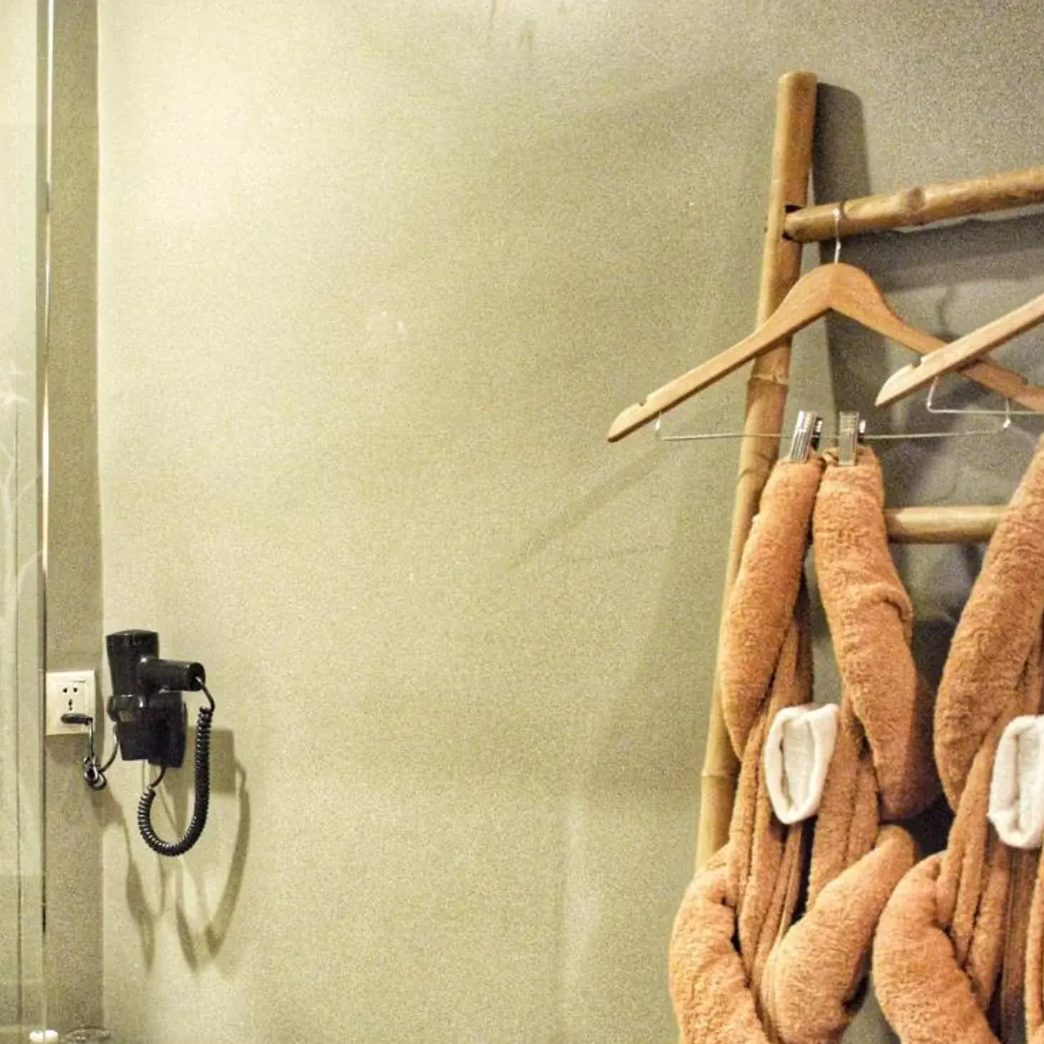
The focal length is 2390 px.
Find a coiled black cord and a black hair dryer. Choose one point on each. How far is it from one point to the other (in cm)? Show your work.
Coiled black cord: at (199, 792), depth ≈ 312.6 cm
Black hair dryer: at (158, 723), depth ≈ 312.6 cm
Difference across the image ≈ 10.4 cm
Depth difference = 312.6 − 312.6 = 0.0 cm
Distance = √(difference across the image² + depth difference²) = √(10.4² + 0.0²) = 10.4 cm
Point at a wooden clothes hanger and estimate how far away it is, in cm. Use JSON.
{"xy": [809, 309], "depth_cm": 227.5}
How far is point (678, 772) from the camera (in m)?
2.540
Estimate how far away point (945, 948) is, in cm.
210.0
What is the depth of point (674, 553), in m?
2.544
